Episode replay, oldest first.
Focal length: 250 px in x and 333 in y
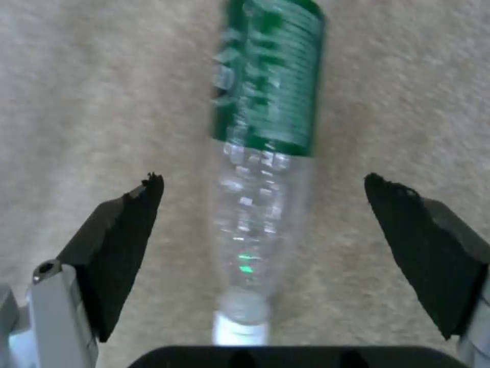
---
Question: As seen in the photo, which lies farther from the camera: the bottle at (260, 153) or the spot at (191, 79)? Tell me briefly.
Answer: The spot at (191, 79), I'd say.

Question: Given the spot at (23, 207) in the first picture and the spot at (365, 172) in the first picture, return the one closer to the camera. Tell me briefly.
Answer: Closer: the spot at (365, 172) in the first picture

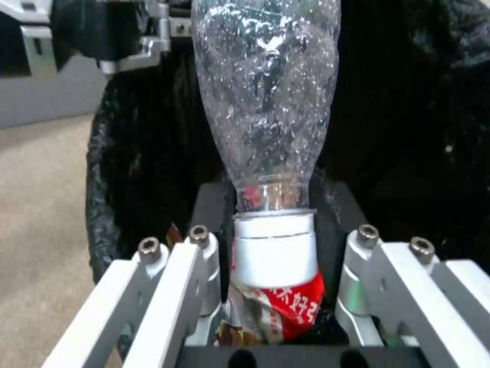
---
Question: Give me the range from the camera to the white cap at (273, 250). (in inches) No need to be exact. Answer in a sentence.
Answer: I'd estimate 4 in.

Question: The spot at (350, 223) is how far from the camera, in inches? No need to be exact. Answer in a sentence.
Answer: The depth is 4 in.

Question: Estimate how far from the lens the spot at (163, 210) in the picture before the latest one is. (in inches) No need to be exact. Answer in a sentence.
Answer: The depth is 7 in.

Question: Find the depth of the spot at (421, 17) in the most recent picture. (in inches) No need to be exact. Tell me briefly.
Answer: Roughly 7 in.

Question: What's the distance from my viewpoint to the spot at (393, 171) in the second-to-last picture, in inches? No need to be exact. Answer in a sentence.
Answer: Its depth is about 6 in.

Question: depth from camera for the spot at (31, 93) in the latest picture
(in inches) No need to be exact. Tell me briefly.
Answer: About 25 in.

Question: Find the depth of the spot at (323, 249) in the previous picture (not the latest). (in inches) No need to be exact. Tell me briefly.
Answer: Around 7 in.

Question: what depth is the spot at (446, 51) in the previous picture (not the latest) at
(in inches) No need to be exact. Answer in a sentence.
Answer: I'd say 6 in.

